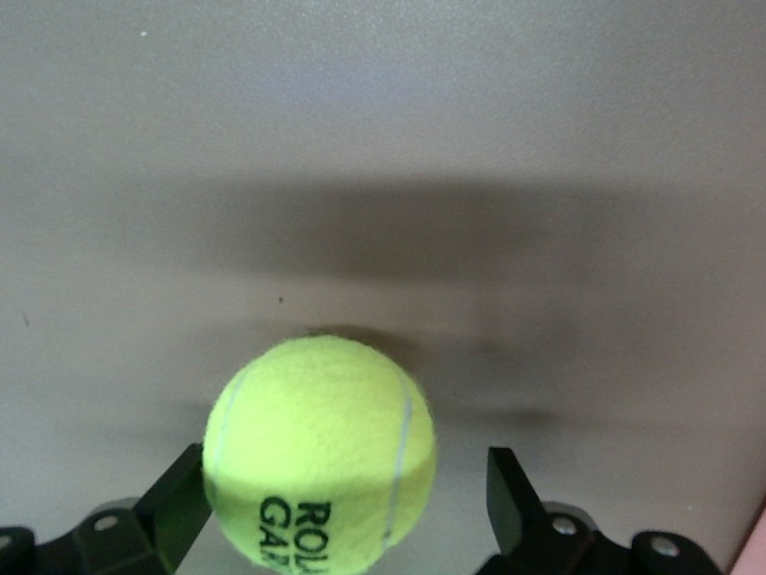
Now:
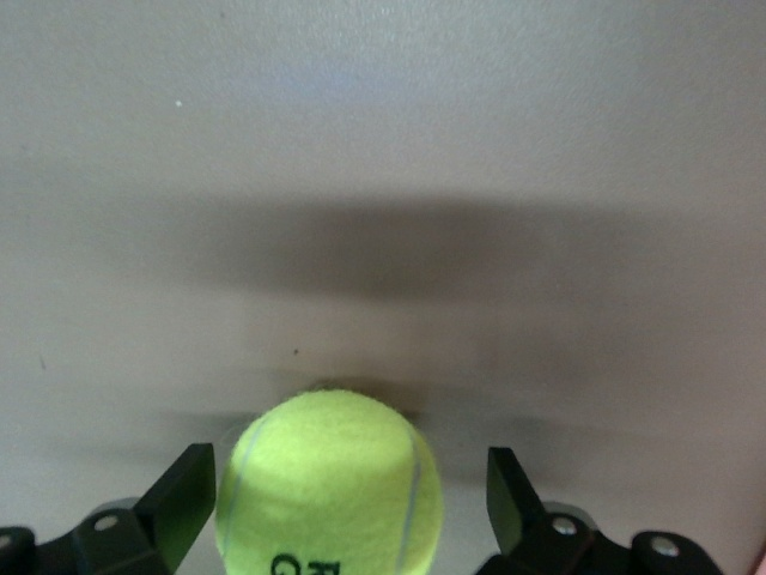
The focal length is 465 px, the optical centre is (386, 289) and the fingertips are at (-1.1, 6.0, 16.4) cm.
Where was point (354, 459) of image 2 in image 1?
[341, 400]
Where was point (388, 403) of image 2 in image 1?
[376, 346]
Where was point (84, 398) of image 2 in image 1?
[78, 377]
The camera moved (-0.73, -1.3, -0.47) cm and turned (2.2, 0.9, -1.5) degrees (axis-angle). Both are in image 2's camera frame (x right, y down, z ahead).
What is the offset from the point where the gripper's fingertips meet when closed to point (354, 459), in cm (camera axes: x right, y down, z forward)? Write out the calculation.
Match in image 1: (341, 400)
Lens distortion: small
Corrected for the turn = (341, 400) rotated by (-2.2, -0.9, 1.5) degrees = (330, 418)
Disparity in y = 418 − 459 = -41 px
Pixels from centre = 418 − 289 = 129 px
Depth = (focal length × move down − pixels from centre × move ahead) ÷ disparity = (465 × (-1.3) − 129 × (-0.47)) ÷ (-41) = (-604.5 − (-60.63)) ÷ (-41) = -543.87 ÷ (-41) = 13.3 cm
Right of the camera = (x − centre x) × depth ÷ focal length = (354 − 386) × 13.3 ÷ 465 = -0.9 cm
Down from the camera = (y − centre y) × depth ÷ focal length = (459 − 289) × 13.3 ÷ 465 = 4.9 cm
From the fingertips = (right, down, depth) − fingertips = (-0.9, 4.9, 13.3) − (-1.1, 6.0, 16.4) = (0.2, -1.1, -3.1) cm
If I closed now, would that point be between the fingertips? maybe
